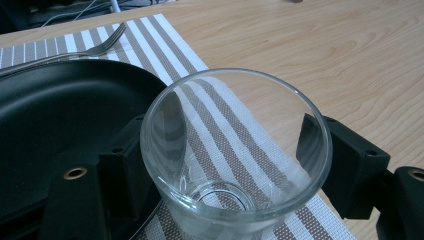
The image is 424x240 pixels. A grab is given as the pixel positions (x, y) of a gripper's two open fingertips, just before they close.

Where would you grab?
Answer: [[113, 29], [127, 47]]

